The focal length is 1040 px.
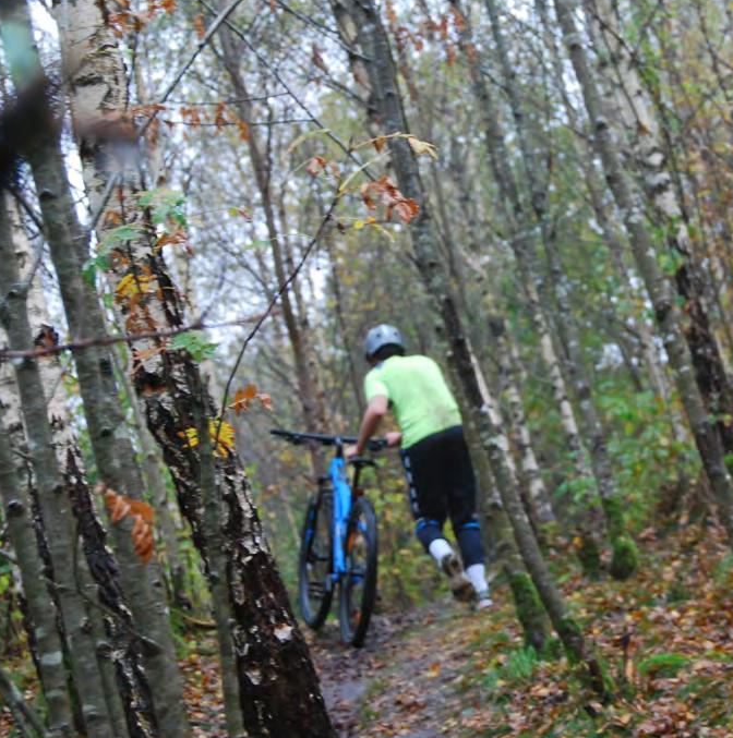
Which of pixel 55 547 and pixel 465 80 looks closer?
pixel 55 547

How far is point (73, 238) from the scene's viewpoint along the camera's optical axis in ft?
8.78

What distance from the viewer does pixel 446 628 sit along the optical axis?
9445mm

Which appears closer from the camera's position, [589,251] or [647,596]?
[647,596]

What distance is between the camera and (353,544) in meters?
8.82

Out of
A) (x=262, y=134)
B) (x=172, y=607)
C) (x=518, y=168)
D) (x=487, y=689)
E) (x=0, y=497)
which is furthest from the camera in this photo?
(x=518, y=168)

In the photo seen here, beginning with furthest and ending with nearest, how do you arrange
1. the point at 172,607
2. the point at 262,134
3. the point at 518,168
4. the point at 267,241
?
the point at 518,168, the point at 262,134, the point at 172,607, the point at 267,241

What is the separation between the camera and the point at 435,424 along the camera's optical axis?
7.72 meters

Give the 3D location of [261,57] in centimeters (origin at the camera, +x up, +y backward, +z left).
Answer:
(140, -467, 47)

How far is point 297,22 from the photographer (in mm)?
12830

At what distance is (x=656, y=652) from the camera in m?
6.13

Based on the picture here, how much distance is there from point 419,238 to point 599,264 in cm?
2100

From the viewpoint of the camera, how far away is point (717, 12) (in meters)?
21.0

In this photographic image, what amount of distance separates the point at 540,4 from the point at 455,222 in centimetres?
1542

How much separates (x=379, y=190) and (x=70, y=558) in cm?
156

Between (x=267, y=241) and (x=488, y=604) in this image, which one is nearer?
(x=267, y=241)

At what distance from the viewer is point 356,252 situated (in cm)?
2433

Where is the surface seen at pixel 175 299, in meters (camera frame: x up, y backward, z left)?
(0.29, -4.39, 0.80)

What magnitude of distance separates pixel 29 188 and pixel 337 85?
16.2 ft

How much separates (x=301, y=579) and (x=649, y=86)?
5.23 meters

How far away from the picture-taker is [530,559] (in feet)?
19.4

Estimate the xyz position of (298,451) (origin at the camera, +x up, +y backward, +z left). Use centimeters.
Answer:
(-193, -2440, 159)

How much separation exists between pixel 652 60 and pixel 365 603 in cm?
558
